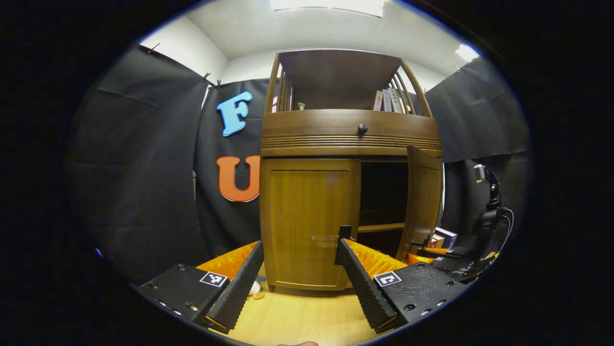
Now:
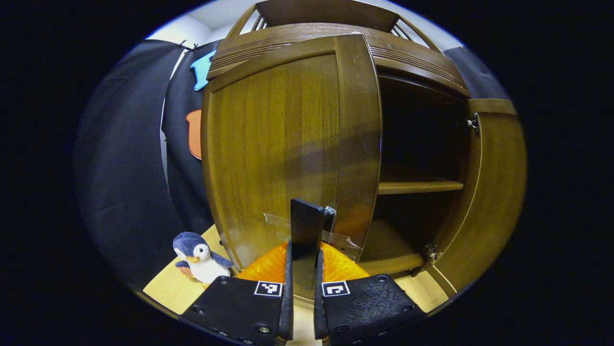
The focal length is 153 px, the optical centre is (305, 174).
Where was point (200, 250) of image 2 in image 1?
hidden
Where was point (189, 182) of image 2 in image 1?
[216, 216]
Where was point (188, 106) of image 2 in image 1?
[217, 150]
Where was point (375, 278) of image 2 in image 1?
on the gripper
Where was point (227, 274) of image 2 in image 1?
[259, 290]
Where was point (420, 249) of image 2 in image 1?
hidden
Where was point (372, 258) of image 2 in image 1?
hidden
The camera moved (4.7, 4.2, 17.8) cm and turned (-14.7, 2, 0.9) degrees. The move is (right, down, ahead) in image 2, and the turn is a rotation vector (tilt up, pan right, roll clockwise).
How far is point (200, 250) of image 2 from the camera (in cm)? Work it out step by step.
In image 1: hidden, so can't triangulate
Depth ≈ 25.7 cm
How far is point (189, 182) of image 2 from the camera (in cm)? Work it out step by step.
In image 1: (216, 216)
Lens distortion: too large to triangulate
Depth ≈ 64.1 cm
